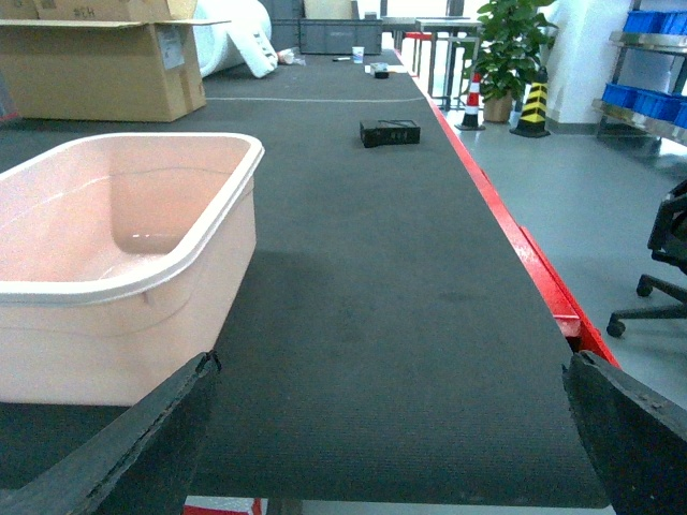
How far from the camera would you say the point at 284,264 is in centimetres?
55.9

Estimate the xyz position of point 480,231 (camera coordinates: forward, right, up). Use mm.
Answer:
(646, 196, 54)

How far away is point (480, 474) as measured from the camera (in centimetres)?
32.6

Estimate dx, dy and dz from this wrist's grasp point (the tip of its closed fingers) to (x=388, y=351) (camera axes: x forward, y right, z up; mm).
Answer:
(318, 28, -59)

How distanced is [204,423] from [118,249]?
0.54 metres

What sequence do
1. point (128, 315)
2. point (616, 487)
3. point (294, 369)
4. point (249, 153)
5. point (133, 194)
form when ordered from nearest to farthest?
point (616, 487), point (128, 315), point (294, 369), point (249, 153), point (133, 194)

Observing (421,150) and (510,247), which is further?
(421,150)

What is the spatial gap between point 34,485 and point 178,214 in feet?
1.74

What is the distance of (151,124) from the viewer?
1.20 metres

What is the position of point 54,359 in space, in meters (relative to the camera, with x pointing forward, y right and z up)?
(0.305, -0.210, -0.066)

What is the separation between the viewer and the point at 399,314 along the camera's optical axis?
1.536ft

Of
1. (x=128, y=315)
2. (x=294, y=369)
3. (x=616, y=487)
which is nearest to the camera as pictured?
(x=616, y=487)

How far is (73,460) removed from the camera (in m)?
0.07

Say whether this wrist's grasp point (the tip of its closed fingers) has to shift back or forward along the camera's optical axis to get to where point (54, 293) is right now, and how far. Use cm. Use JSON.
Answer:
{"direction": "forward", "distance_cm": 14.4}

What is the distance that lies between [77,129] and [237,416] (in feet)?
3.79

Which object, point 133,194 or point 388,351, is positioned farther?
point 133,194

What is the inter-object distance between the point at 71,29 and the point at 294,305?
1116 millimetres

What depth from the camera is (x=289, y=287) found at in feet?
1.68

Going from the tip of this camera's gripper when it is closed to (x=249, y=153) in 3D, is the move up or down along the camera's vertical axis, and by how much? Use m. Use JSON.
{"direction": "up", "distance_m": 0.145}

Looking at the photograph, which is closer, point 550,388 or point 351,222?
point 550,388

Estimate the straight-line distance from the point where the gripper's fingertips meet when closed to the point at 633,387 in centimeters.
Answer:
4.9

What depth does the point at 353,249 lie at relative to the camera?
0.60m

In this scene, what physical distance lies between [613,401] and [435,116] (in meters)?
1.34

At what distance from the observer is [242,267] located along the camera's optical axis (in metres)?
0.49

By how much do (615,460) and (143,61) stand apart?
4.418ft

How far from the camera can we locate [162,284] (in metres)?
0.28

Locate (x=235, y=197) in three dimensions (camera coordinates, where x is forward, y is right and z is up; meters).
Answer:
(0.389, -0.103, 0.063)
